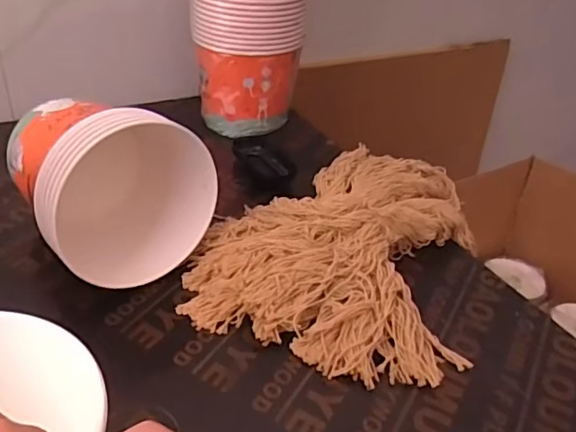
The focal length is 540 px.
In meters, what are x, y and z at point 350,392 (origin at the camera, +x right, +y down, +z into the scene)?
(0.052, 0.147, 0.457)

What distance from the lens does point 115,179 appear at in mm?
597

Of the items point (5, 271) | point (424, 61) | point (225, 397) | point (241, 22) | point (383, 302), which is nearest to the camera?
point (225, 397)

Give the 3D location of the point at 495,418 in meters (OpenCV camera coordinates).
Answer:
(0.168, 0.163, 0.445)

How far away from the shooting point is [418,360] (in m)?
0.47

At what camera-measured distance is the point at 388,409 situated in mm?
446

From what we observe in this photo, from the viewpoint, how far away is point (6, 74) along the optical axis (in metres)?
0.81

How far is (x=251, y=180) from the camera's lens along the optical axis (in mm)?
746

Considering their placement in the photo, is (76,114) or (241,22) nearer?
(76,114)

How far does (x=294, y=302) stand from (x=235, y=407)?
0.363 feet

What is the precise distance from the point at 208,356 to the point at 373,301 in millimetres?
155

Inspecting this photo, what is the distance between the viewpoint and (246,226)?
0.59 meters

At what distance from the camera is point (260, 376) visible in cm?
46.2

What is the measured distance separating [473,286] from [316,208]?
184mm

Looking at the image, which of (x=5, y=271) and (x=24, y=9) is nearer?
(x=5, y=271)

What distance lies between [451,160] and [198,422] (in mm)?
1243

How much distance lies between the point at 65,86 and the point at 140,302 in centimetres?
48.1

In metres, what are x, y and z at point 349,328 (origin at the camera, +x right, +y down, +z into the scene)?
(0.055, 0.102, 0.493)

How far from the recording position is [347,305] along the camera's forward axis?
1.628ft

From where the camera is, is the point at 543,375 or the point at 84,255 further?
the point at 84,255

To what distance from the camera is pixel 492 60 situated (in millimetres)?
1331

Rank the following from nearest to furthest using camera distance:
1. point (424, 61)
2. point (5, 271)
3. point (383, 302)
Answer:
point (383, 302) → point (5, 271) → point (424, 61)

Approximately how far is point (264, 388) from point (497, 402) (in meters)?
0.19
